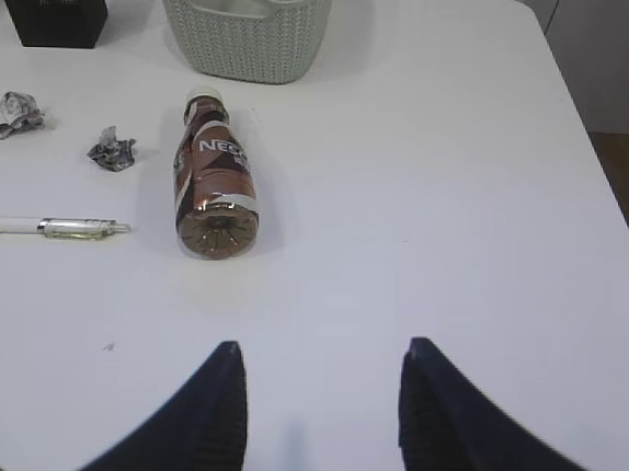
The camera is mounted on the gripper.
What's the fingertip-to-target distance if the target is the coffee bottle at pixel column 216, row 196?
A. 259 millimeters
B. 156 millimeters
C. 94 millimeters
A
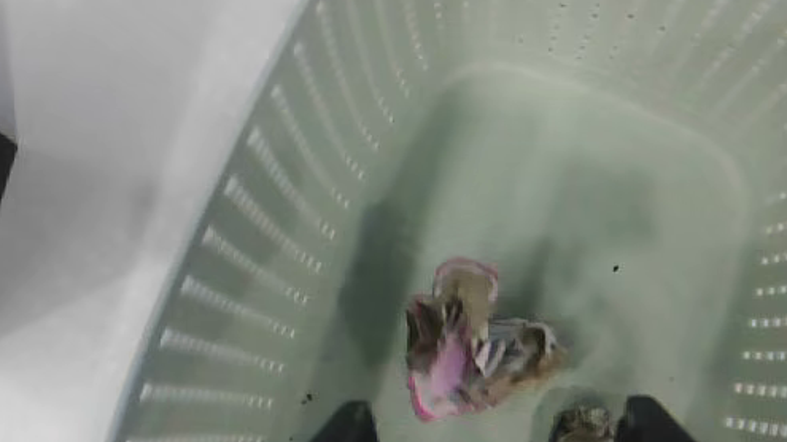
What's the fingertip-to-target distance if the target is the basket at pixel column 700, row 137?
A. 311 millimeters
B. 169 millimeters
B
